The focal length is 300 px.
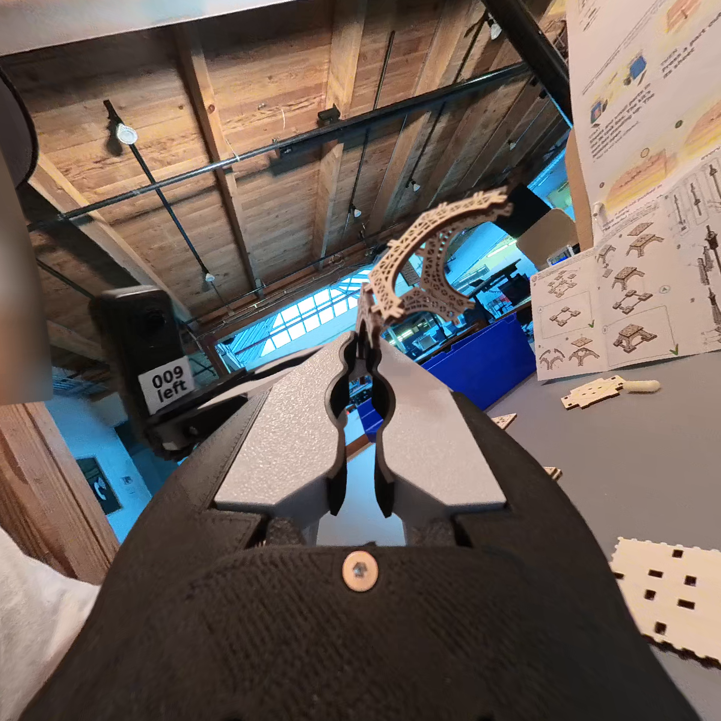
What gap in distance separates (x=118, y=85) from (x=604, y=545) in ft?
10.653

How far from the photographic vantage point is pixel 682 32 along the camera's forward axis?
0.293 meters

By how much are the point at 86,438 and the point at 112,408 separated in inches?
30.88

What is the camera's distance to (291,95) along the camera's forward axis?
2761 millimetres

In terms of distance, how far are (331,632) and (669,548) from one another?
0.173 metres

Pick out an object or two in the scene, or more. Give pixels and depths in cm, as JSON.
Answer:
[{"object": "slotted plate", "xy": [671, 597], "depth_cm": 11.7}, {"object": "arches", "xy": [429, 273], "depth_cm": 15.0}]

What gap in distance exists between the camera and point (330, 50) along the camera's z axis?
8.521 ft

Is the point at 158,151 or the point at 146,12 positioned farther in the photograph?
the point at 158,151

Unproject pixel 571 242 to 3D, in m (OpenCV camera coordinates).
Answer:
(1.171, -0.658, 1.679)

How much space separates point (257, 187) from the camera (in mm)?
3508

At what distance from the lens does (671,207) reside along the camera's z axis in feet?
0.961

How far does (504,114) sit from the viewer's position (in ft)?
16.187

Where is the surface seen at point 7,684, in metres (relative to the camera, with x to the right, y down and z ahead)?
(-0.239, 0.219, 0.205)

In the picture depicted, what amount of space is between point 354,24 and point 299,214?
7.456 ft

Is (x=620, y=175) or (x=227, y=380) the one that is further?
(x=620, y=175)

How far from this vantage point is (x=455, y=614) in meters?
0.045

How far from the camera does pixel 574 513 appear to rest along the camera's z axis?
62 mm

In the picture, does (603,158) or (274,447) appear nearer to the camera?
(274,447)
